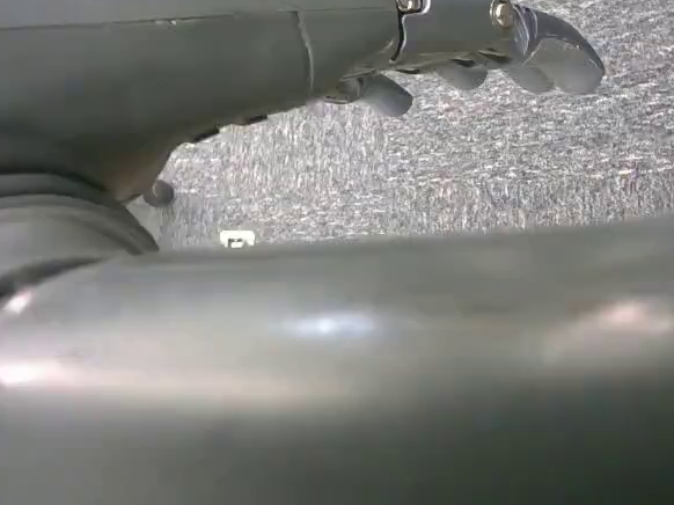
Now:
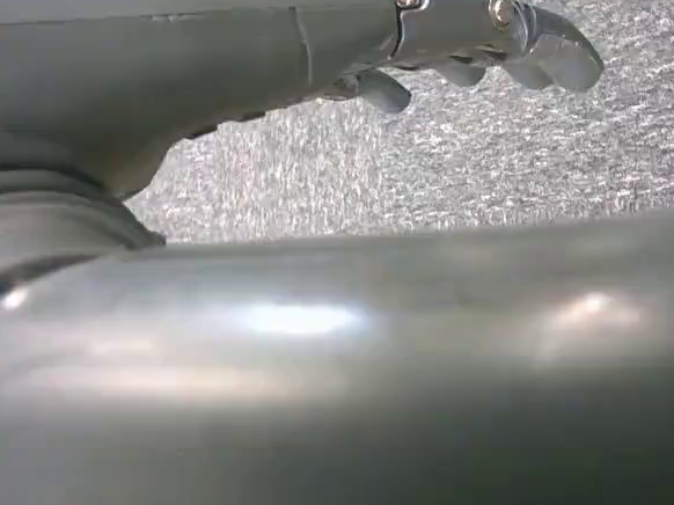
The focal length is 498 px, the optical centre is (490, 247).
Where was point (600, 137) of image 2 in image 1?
[607, 113]
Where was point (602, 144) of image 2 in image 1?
[608, 120]
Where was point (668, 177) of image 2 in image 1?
[671, 159]
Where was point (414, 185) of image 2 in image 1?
[418, 150]
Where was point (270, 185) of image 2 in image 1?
[277, 141]
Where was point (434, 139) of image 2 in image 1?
[441, 105]
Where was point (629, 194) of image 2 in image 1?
[631, 173]
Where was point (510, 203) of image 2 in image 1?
[512, 174]
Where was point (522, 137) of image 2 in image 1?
[529, 108]
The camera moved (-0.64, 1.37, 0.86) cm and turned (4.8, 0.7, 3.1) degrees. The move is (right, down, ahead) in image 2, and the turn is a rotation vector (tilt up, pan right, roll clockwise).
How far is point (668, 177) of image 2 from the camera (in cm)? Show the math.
Same point in image 1: (671, 159)
Lens distortion: small
Corrected for the turn = (671, 159) rotated by (-4.8, -0.7, -3.1) degrees = (658, 192)
Shift in y = 192 - 177 = 15 px
Pixels from centre = 192 - 247 = -55 px
Depth = (focal length × move down - pixels from centre × move ahead) / shift = (498 × 1.37 - (-55) × 0.86) / 15 = (682.26 - (-47.3)) / 15 = 729.56 / 15 = 48.6 cm
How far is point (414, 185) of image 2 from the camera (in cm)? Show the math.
Same point in image 1: (418, 150)
Lens distortion: small
Corrected for the turn = (418, 150) rotated by (-4.8, -0.7, -3.1) degrees = (409, 197)
Shift in y = 197 - 185 = 12 px
Pixels from centre = 197 - 247 = -50 px
Depth = (focal length × move down - pixels from centre × move ahead) / shift = (498 × 1.37 - (-50) × 0.86) / 12 = (682.26 - (-43)) / 12 = 725.26 / 12 = 60.4 cm
